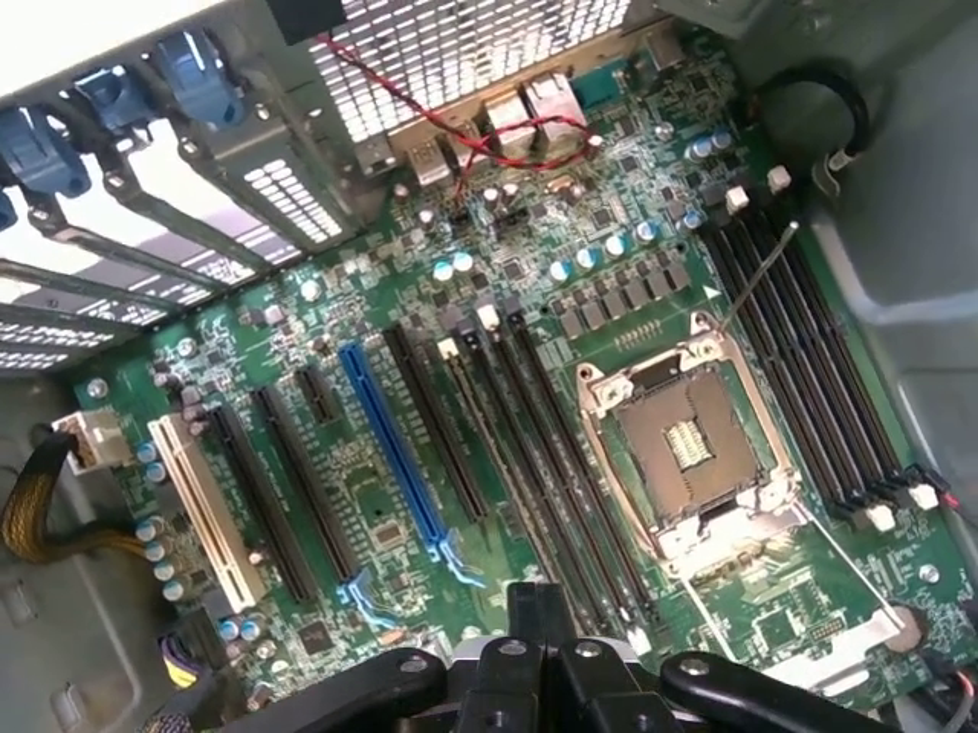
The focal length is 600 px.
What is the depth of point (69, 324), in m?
0.213
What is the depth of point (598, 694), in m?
0.086
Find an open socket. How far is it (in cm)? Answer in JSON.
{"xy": [691, 445], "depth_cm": 26.4}
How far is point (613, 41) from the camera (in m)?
0.235
